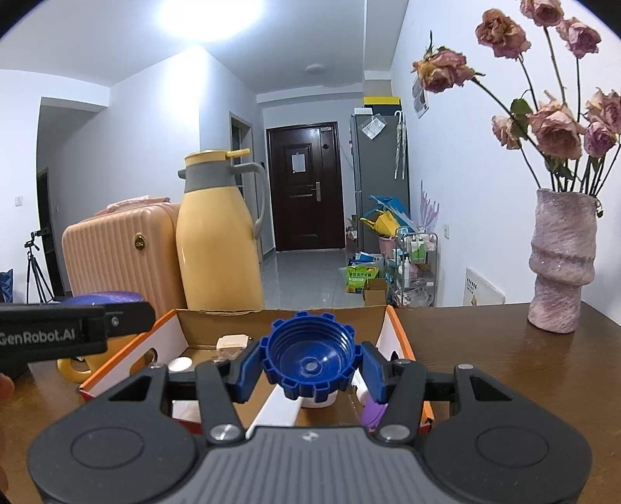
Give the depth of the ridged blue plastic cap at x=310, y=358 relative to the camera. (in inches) about 5.5 inches
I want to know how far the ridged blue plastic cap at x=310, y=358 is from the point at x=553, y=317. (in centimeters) about 46.5 centimeters
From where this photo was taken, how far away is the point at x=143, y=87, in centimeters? about 224.4 centimeters
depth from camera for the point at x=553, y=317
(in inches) about 14.1 inches
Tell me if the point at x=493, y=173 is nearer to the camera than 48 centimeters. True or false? false
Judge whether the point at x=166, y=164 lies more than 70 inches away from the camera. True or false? true
